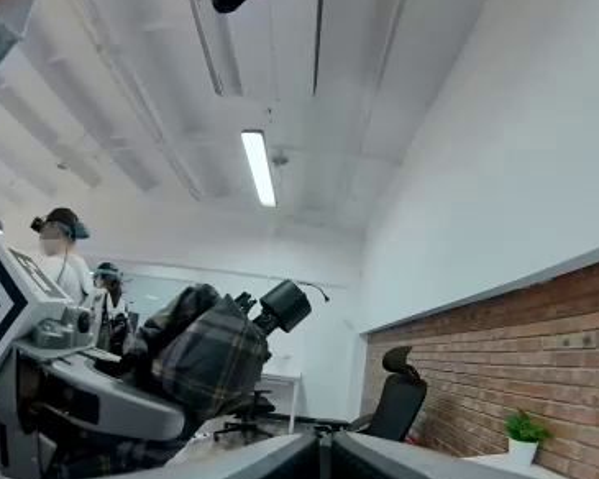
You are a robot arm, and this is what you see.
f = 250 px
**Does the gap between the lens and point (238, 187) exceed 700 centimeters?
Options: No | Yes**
No

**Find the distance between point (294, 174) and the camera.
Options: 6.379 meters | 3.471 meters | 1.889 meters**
3.471 meters

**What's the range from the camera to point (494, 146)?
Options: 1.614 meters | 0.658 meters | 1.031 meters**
1.031 meters

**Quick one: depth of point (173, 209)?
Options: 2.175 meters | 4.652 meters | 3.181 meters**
4.652 meters

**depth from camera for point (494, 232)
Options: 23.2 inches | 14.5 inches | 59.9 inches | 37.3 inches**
37.3 inches

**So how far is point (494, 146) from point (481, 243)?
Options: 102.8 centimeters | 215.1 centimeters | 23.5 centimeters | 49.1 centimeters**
49.1 centimeters

